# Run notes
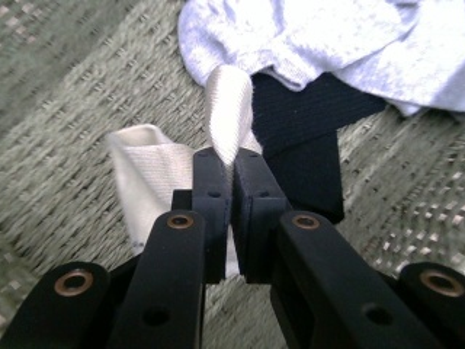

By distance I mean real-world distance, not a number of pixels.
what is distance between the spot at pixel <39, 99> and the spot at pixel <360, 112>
Approximately 20.0 cm.
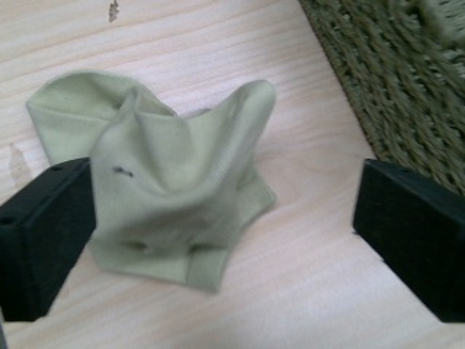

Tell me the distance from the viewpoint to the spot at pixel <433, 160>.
Approximately 16.2 cm.
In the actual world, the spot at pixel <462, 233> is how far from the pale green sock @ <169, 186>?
Approximately 10.1 cm.
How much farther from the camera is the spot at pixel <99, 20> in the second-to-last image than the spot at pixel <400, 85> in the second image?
2.7 cm.
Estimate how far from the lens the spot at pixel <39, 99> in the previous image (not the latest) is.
Approximately 18.4 cm.
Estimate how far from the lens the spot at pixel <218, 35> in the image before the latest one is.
Approximately 18.0 cm.
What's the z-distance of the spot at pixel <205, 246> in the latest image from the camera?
Approximately 16.7 cm.
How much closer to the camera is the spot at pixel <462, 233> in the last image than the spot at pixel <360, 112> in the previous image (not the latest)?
13.7 cm.
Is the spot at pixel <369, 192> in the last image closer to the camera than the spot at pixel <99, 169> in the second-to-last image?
Yes.
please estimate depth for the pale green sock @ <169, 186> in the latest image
Approximately 13.6 cm.
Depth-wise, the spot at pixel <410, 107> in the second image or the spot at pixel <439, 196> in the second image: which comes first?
The spot at pixel <439, 196> in the second image.
